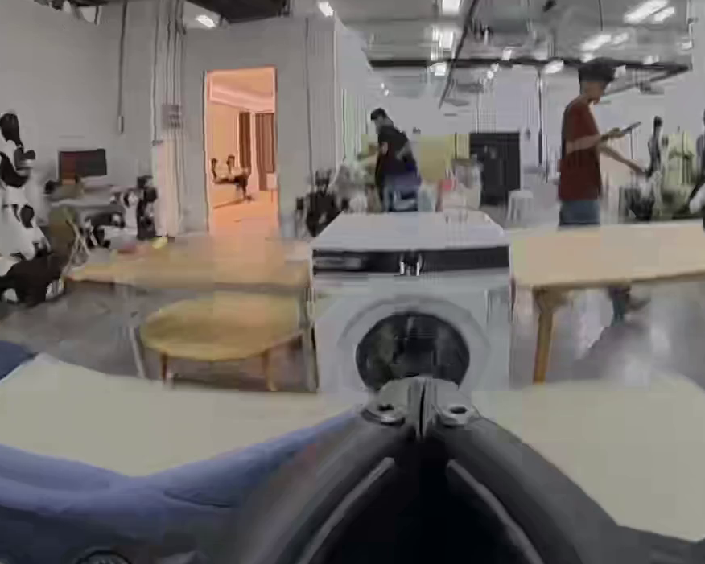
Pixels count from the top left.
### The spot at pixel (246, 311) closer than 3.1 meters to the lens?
Yep.

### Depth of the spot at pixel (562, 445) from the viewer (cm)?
Maybe 75.2 centimeters.

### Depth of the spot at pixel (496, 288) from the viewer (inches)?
Looks like 50.3 inches.

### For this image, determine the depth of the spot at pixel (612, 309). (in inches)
It's about 112.2 inches away.

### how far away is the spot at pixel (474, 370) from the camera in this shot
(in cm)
137.2 centimeters, roughly.

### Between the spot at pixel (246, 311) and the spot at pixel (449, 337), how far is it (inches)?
About 38.5 inches apart.

